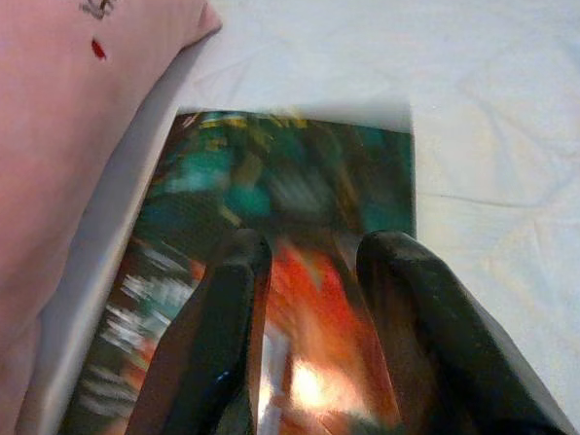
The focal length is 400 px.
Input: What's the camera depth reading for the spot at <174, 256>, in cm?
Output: 20.1 cm
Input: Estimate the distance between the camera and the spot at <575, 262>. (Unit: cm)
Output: 18.7 cm
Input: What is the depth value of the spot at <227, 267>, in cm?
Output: 7.4 cm
